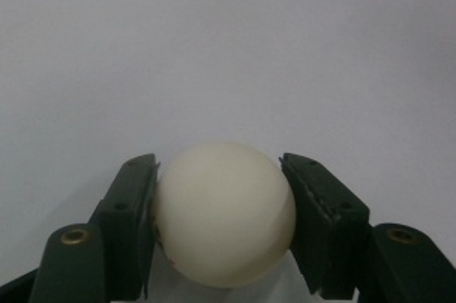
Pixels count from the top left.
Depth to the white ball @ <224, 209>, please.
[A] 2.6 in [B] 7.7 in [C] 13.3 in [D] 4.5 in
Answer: A
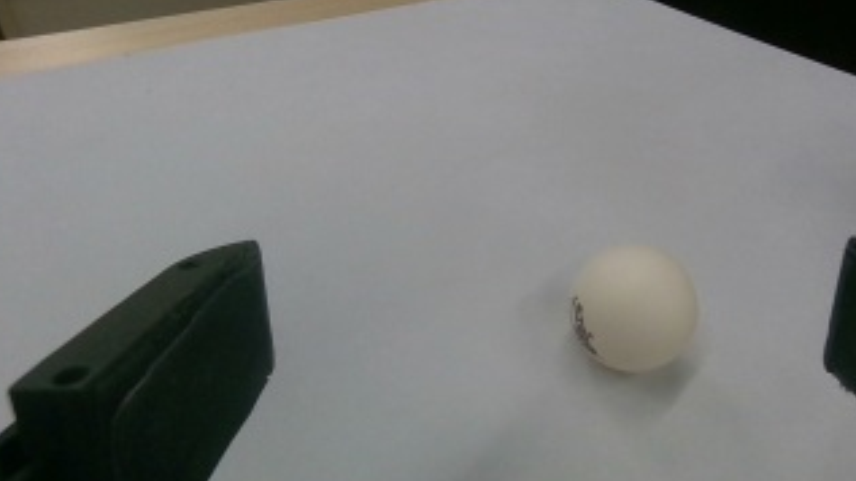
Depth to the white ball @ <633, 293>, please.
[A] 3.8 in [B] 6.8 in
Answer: B
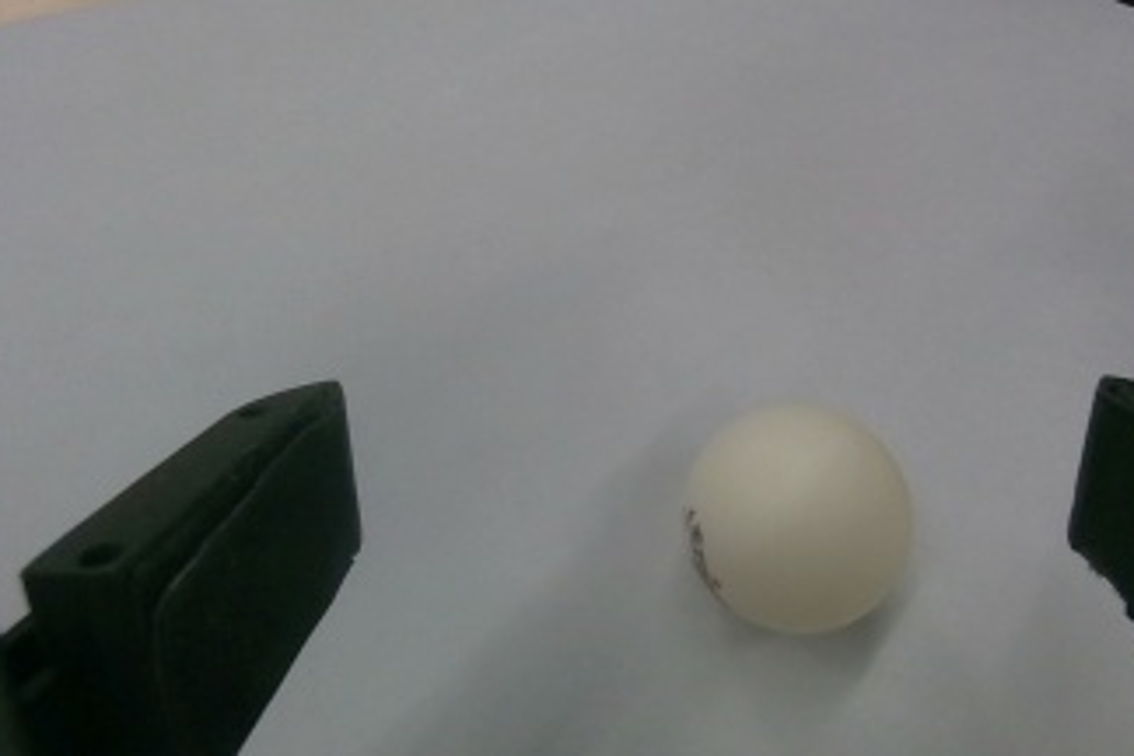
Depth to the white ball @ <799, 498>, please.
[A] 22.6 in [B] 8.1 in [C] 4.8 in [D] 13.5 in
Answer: C
